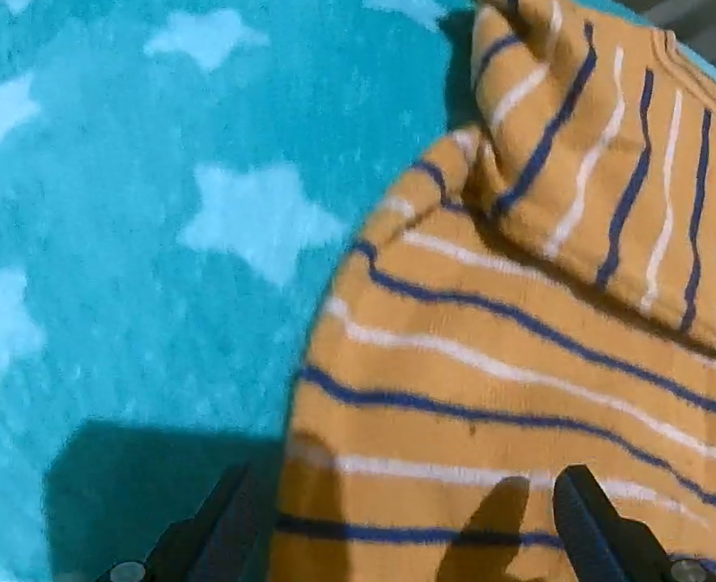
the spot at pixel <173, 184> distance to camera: 18 cm
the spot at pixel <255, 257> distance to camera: 17 cm
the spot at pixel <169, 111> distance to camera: 19 cm
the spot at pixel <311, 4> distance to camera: 23 cm
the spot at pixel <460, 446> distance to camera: 13 cm
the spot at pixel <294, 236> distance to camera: 17 cm
